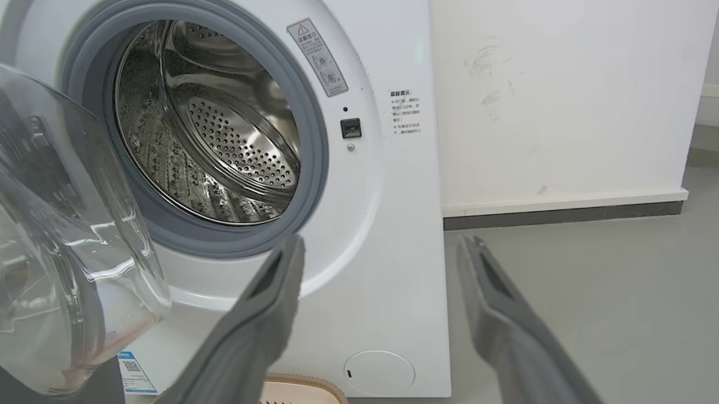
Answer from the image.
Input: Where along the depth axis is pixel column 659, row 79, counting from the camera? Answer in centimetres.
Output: about 89.7 centimetres
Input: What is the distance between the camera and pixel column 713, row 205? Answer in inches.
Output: about 40.9 inches
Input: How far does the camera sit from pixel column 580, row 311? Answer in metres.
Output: about 0.776 metres
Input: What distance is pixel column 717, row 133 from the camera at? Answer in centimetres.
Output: about 135.2 centimetres
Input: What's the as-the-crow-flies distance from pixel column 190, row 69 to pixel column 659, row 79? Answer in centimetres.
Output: about 106.2 centimetres
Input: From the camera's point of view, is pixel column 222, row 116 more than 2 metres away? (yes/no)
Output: no
